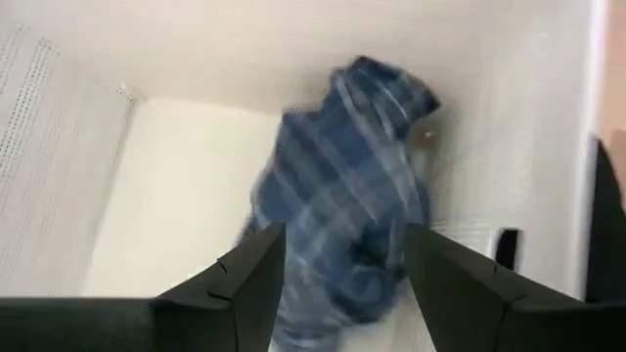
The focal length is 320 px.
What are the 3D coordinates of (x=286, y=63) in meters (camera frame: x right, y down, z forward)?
(-0.023, -0.091, 0.247)

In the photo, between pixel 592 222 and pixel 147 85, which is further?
pixel 147 85

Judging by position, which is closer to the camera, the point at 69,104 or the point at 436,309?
the point at 436,309

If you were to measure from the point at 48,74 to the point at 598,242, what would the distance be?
0.445m

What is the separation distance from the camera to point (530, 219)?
127 millimetres

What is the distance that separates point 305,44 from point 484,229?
16.4cm

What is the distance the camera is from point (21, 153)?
0.839ft

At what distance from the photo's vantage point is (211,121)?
1.146 feet

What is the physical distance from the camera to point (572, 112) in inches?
4.47

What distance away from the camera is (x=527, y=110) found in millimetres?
142

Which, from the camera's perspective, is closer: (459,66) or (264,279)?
(264,279)

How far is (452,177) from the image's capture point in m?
0.221

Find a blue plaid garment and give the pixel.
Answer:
[336, 196]

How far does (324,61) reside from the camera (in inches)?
9.25

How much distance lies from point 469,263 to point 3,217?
1.105ft

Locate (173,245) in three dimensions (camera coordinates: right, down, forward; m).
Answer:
(-0.152, 0.071, 0.337)

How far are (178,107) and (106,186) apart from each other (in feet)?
0.385

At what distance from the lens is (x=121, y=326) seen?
0.035 m
